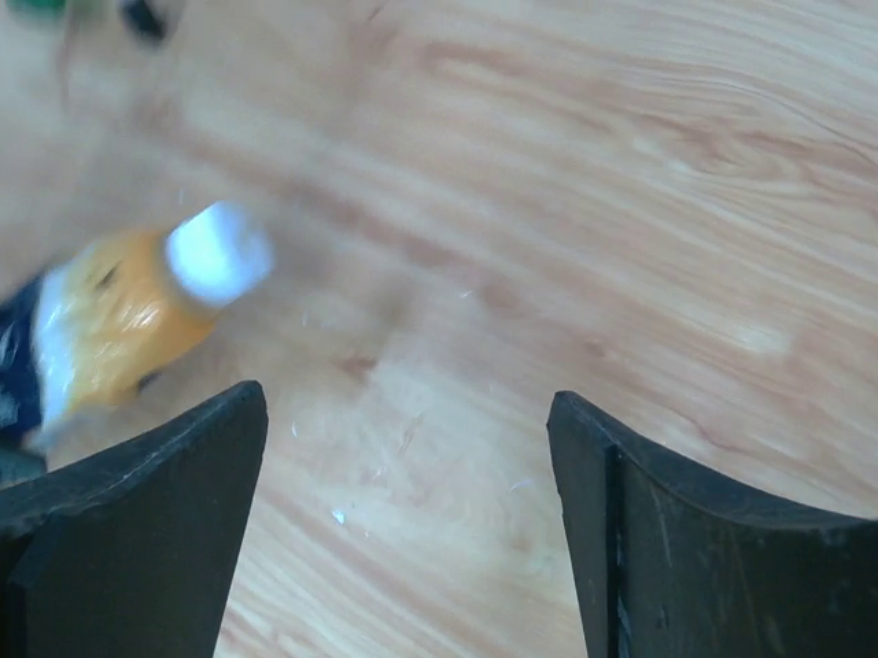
sideways offset the bottle at pixel (65, 350) vs gripper
In cm, please. Format: JSON Use signs: + is right.

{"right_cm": -10.8}

How far is it, along the gripper's heading, from the fingertips to the bottle at pixel (65, 350)? In cm, please. Format: JSON

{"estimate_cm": 2.9}

